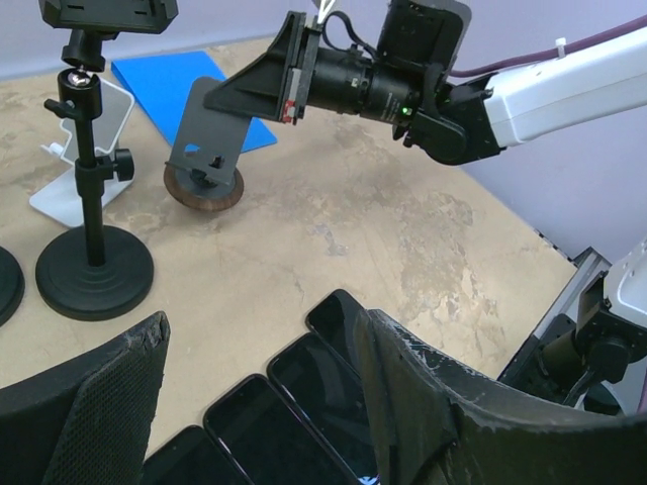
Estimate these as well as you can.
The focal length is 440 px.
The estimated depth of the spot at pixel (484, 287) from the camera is 62.8 centimetres.
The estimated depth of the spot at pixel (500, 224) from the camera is 73.7 centimetres.
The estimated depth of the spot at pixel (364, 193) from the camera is 66.4 centimetres.
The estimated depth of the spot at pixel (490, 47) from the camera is 73.4 centimetres.
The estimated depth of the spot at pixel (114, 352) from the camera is 10.3 centimetres.
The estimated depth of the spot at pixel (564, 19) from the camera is 65.3 centimetres.
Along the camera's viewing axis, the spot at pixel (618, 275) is 45.1 centimetres out.
